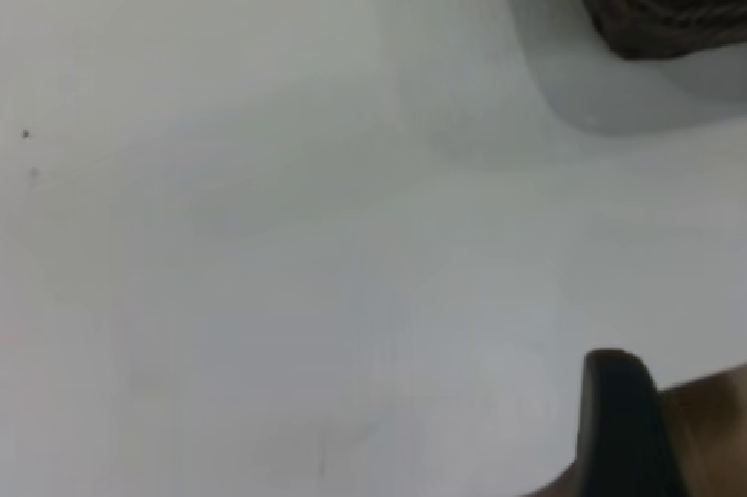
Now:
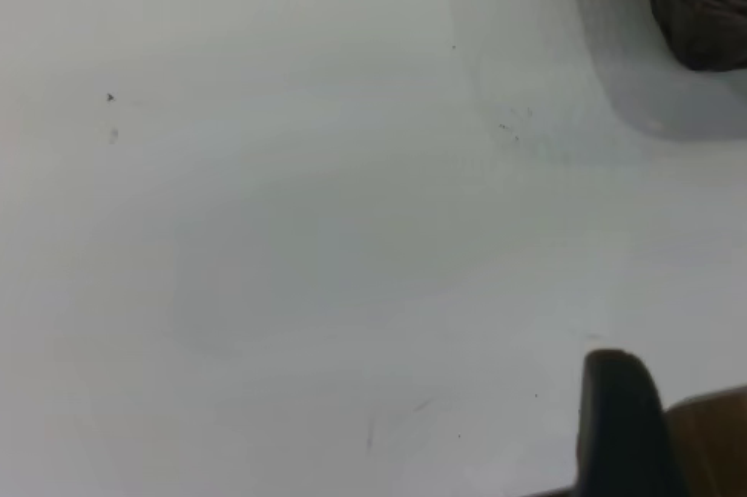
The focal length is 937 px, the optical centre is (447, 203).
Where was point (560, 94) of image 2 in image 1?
[493, 97]
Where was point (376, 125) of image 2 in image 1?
[307, 144]
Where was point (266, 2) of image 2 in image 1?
[183, 17]
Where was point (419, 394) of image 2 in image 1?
[367, 425]
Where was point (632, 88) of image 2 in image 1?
[566, 85]
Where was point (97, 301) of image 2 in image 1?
[33, 355]
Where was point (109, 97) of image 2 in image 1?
[26, 134]
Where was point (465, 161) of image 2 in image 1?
[400, 177]
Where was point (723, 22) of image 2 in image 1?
[650, 29]
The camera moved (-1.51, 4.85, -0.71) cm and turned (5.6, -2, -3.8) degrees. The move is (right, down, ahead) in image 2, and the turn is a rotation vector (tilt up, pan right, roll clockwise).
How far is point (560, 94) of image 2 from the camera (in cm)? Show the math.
Same point in image 1: (493, 97)
Lens distortion: small
Without the rotation = (493, 97) rotated by (-5.6, 2, 3.8) degrees = (529, 193)
Parallax in y = 193 − 94 = 99 px
Pixels from centre = 193 − 203 = -10 px
Depth = (focal length × move down − pixels from centre × move ahead) / parallax = (937 × 4.85 − (-10) × (-0.71)) / 99 = (4544.45 − 7.1) / 99 = 4537.35 / 99 = 45.8 cm
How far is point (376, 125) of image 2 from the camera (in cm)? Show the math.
Same point in image 1: (307, 144)
Lens distortion: small
Without the rotation = (307, 144) rotated by (-5.6, 2, 3.8) degrees = (342, 228)
Parallax in y = 228 − 125 = 103 px
Pixels from centre = 228 − 203 = 25 px
Depth = (focal length × move down − pixels from centre × move ahead) / parallax = (937 × 4.85 − 25 × (-0.71)) / 103 = (4544.45 − (-17.75)) / 103 = 4562.2 / 103 = 44.3 cm
